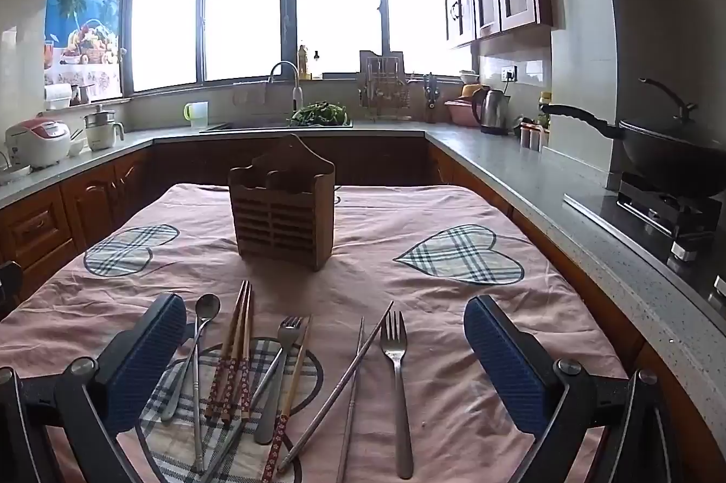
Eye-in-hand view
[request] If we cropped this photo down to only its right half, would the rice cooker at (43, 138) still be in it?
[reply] no
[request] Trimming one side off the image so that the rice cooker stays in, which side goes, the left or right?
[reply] right
